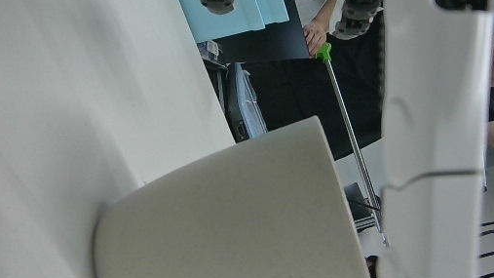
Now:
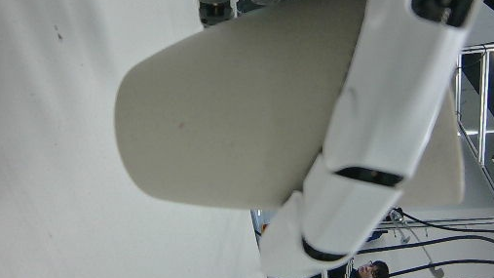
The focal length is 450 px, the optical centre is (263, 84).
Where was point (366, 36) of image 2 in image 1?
moved
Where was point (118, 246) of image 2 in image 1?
out of view
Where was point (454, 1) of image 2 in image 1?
on the gripper
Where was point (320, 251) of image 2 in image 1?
on the gripper
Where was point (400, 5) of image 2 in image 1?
moved
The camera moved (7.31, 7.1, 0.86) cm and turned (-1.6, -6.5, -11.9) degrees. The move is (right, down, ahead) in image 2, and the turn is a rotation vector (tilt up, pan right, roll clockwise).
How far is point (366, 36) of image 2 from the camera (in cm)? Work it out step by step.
Same point in image 1: it moved, so can't triangulate
Depth by eye: about 8.0 cm
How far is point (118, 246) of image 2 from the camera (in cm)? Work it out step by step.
Same point in image 1: out of view, so can't triangulate
Depth by eye: about 31.3 cm
